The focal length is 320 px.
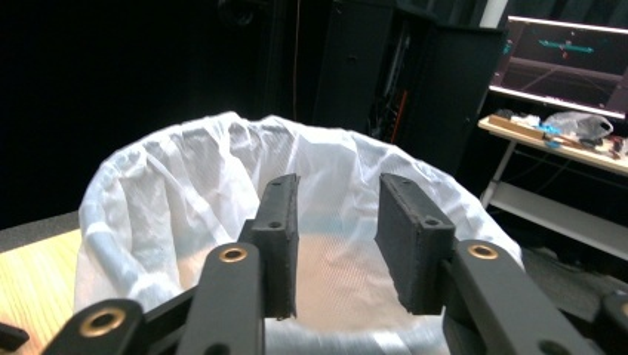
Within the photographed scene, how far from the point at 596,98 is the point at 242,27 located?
156.0 cm

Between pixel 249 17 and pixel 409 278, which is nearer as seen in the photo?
pixel 409 278

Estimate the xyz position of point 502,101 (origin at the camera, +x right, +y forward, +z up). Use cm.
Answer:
(94.1, 158.0, 38.2)

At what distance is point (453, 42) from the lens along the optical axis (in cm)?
167.5

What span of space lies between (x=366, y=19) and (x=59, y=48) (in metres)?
1.184

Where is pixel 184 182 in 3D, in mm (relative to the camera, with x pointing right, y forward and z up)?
(-97, 243, -3)

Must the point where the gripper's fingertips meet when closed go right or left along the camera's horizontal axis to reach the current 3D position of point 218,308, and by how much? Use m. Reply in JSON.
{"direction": "left", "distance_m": 0.025}

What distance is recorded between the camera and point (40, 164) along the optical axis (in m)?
1.042

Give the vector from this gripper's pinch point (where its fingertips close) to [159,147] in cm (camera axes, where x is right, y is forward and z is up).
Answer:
(-11.3, 10.5, 2.9)

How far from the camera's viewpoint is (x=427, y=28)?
70.85 inches

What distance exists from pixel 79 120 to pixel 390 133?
5.271ft

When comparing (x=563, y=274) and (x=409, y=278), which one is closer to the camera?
(x=409, y=278)

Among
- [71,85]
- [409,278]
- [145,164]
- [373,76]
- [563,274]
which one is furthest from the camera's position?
[563,274]

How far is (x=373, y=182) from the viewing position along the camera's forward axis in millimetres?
283

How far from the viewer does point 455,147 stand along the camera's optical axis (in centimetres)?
163.5

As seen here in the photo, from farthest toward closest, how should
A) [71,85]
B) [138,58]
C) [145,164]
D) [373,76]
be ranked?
[373,76]
[138,58]
[71,85]
[145,164]

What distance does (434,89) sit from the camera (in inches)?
69.72

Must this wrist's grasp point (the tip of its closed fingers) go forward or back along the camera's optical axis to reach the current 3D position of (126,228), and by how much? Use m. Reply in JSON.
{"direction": "forward", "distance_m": 0.050}

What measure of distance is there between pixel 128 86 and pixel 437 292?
1.299 meters

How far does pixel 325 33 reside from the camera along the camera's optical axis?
1.559 meters

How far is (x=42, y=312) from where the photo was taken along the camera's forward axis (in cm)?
37.3

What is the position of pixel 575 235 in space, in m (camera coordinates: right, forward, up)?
(1.283, 1.557, -0.281)

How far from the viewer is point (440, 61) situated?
1745 mm

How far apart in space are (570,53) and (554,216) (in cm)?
78.2

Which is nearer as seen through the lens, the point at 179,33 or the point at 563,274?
the point at 179,33

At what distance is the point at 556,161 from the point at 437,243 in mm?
1962

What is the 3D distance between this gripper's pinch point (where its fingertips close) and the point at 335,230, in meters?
0.198
